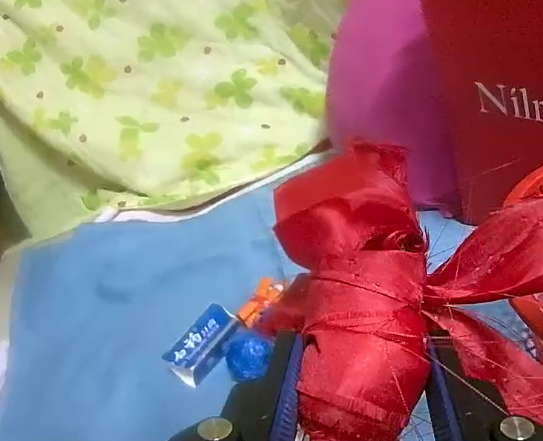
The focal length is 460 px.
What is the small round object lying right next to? It is next to a small blue and white box, with a small orange object just above it.
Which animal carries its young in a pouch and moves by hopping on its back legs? A kangaroo carries its young in a pouch and hops on its back legs.
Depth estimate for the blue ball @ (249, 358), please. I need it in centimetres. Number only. 39.9
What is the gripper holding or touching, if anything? a bundle of red ribbon or fabric
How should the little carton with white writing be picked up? Grip it gently by its sides so that it doesn't get crushed.
